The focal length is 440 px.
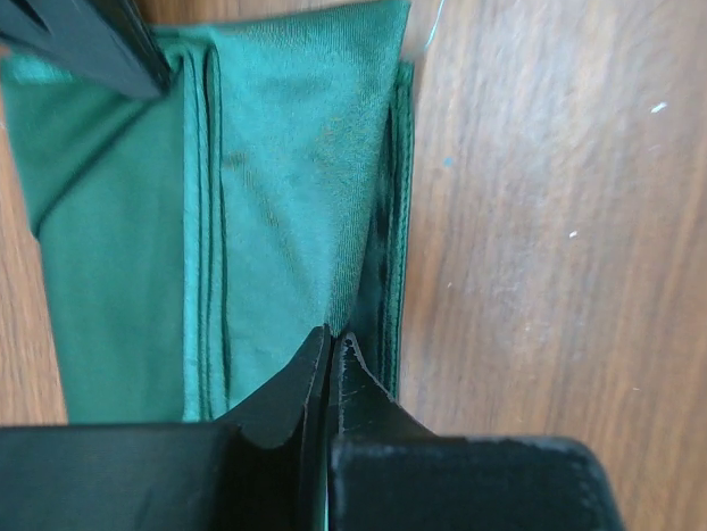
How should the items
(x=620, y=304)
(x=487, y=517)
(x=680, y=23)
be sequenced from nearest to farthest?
(x=487, y=517) < (x=680, y=23) < (x=620, y=304)

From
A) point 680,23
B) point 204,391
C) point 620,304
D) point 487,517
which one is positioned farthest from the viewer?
point 204,391

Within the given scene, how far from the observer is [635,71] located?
145mm

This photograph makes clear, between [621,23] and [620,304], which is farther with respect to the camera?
[620,304]

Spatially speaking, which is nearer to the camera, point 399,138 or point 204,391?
point 399,138

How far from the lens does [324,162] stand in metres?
0.164

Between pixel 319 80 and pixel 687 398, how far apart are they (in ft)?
0.603

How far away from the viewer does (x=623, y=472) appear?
0.588 feet

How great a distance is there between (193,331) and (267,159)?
0.081 m

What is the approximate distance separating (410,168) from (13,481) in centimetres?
14.9

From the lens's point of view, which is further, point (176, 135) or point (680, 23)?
point (176, 135)

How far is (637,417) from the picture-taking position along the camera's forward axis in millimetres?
173

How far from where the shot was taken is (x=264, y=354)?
19.1cm

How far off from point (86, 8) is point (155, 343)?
13.2cm

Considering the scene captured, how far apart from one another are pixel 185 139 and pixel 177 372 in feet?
0.337

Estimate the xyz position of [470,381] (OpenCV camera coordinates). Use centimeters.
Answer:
(4.8, 4.8, 18.2)

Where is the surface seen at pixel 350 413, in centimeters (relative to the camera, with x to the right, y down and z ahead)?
(-0.1, 2.7, 8.0)

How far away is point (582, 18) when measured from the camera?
5.69 inches

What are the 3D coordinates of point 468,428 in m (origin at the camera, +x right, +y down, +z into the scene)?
(0.049, 0.069, 0.187)

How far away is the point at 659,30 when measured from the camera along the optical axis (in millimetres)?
141

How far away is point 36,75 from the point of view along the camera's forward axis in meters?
0.173

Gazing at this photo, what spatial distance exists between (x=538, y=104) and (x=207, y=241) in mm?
136

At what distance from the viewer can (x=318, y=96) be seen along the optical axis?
0.525 feet
